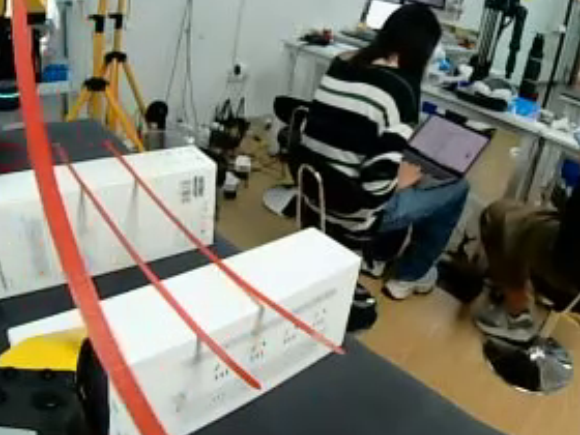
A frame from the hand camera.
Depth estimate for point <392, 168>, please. 1.11 m
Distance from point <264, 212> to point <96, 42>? 1.17 m
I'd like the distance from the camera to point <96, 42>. 1.71 m
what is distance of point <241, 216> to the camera 2.17 m
